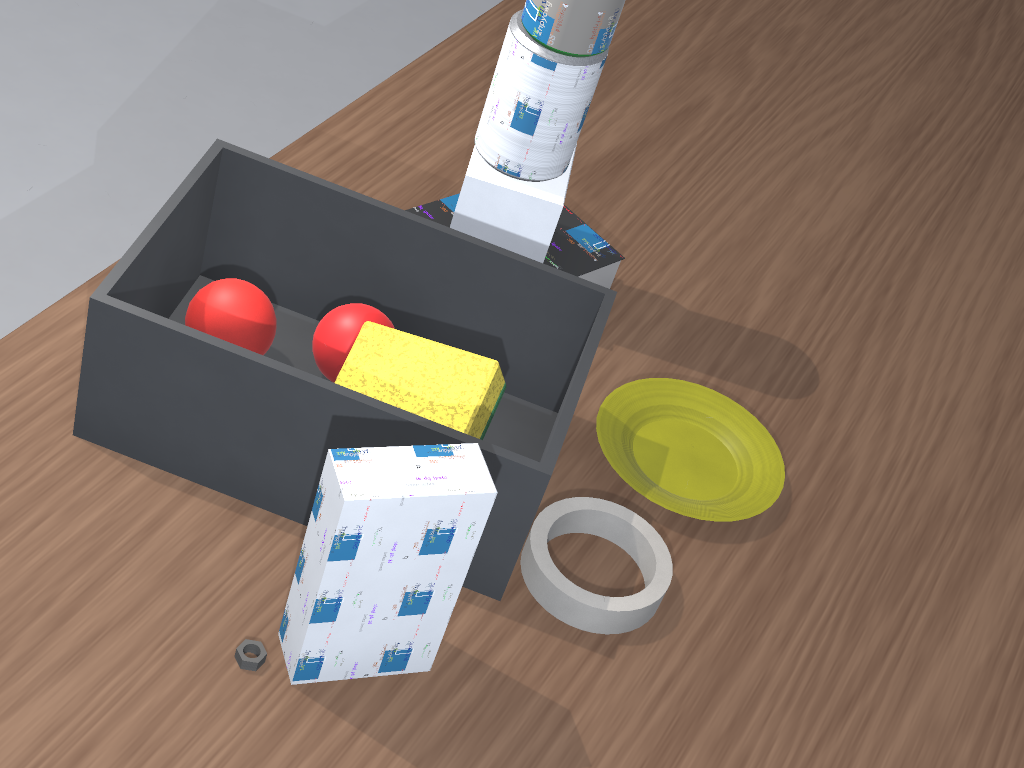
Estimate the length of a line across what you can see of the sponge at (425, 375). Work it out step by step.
Physical span: about 10.4 cm
Edge pixels: (352, 347), (498, 403)
Apparent span = sqrt((498 - 352)^2 + (403 - 347)^2) = 156 px
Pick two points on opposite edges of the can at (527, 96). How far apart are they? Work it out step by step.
Physical span: about 7.2 cm
Edge pixels: (491, 84), (585, 117)
Apparent span = sqrt((585 - 491)^2 + (117 - 84)^2) = 100 px
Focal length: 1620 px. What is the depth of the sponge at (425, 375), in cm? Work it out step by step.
Distance = focal length * physical span / apparent span = 1620 * 10.4 / 156 = 108.0 cm
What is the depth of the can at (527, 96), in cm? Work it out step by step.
Distance = focal length * physical span / apparent span = 1620 * 7.2 / 100 = 116.6 cm
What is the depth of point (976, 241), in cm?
154.2
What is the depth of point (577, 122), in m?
1.182
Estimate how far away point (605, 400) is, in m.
1.201
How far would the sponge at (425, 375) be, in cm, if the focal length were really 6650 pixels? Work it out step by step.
Distance = focal length * physical span / apparent span = 6650 * 10.4 / 156 = 443.3 cm
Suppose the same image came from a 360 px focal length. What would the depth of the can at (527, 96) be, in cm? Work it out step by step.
Distance = focal length * physical span / apparent span = 360 * 7.2 / 100 = 25.9 cm
